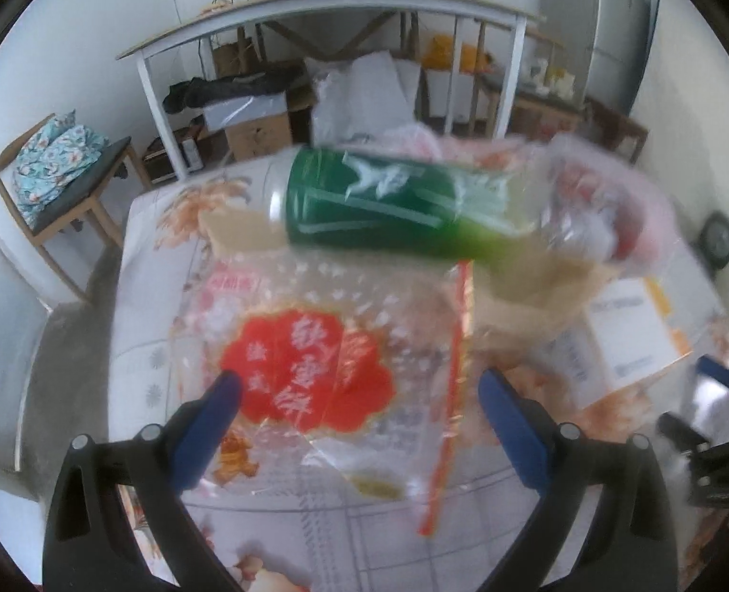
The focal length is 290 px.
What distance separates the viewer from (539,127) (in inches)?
45.48

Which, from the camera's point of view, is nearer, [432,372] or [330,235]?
[432,372]

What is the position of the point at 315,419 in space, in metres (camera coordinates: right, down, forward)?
(-0.020, 0.051, 0.112)

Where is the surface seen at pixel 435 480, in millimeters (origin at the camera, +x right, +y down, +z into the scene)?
(29, 76, 101)

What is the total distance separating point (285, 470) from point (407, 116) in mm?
1474

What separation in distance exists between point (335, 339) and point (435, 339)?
0.04 m

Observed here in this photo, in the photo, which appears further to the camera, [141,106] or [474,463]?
[141,106]

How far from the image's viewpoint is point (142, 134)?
3.507ft

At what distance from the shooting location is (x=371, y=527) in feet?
0.35

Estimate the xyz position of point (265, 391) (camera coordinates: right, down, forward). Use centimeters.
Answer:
(-4.1, 4.0, 11.5)

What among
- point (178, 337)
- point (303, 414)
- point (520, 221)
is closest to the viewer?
point (303, 414)

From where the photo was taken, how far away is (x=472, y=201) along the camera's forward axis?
14.2cm

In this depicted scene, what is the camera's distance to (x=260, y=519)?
105mm

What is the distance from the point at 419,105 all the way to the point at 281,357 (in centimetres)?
154.7

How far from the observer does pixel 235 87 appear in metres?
0.73

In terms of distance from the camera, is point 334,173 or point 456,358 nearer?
point 456,358

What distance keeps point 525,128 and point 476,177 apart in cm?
157.1

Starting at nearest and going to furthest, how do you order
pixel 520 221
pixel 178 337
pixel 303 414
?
pixel 303 414 → pixel 520 221 → pixel 178 337

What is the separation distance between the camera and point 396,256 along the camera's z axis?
0.15m

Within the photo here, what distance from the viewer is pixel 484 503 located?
110 mm

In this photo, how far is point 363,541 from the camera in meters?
0.10

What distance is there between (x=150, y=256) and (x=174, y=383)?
0.444ft

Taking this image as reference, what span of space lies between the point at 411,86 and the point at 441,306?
1437mm
